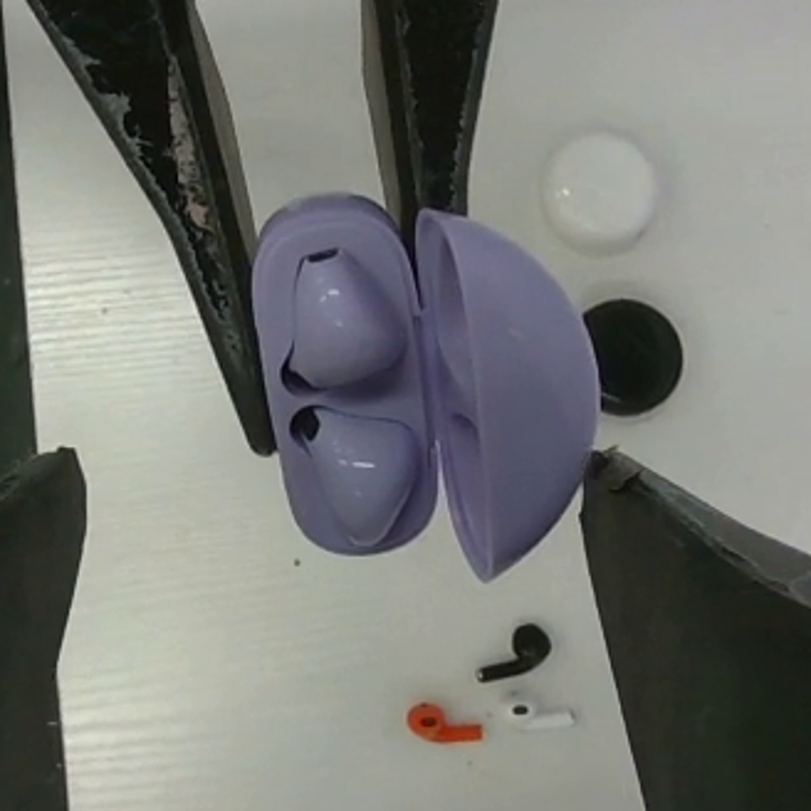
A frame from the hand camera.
sideways offset the lavender charging case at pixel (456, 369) vs gripper
Use millimetres. Right: 15 millimeters.
